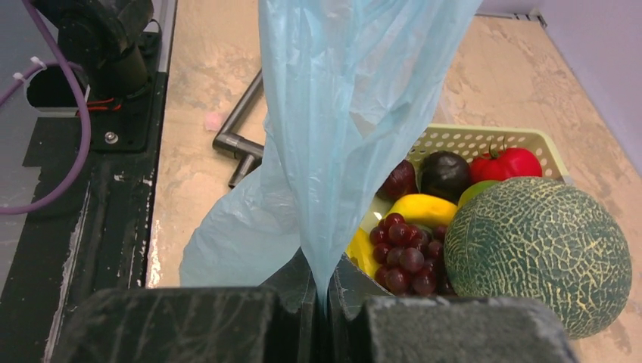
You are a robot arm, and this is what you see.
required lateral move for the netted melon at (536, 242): Right
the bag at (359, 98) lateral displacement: 1.1 cm right
